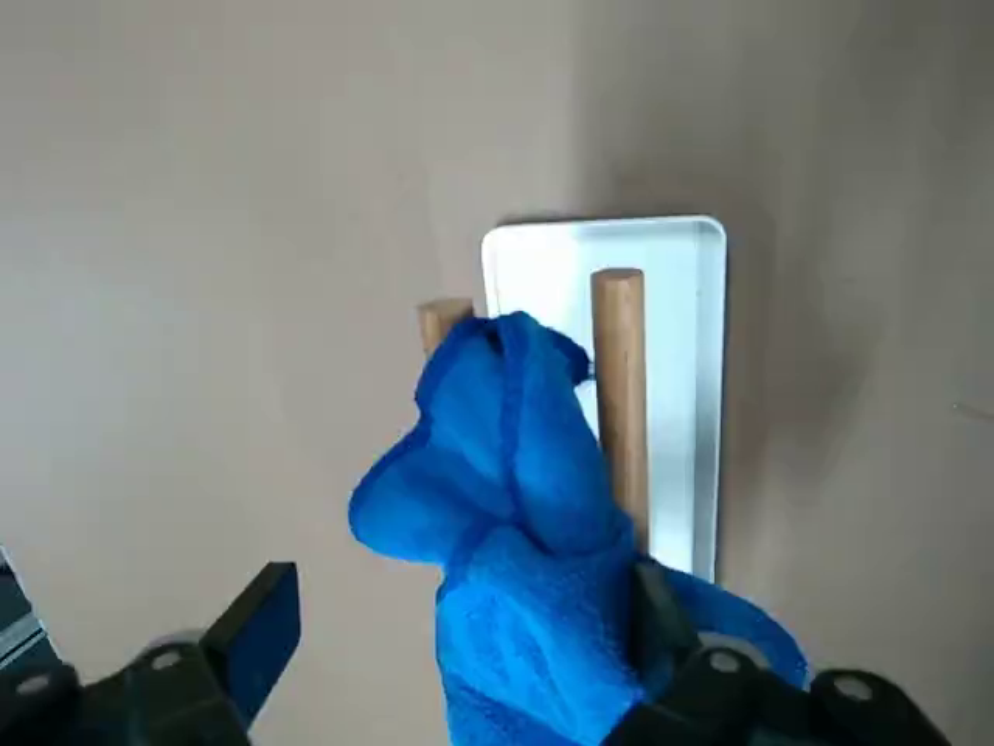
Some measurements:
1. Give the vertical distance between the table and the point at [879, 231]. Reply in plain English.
Relative to the table, the height of the point at [879, 231] is 0 mm.
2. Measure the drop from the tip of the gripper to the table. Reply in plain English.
To bring its tips level with the table, the hand must descend 158 mm.
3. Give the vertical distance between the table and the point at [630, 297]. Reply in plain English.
Measured up from the table, the point at [630, 297] is at 104 mm.
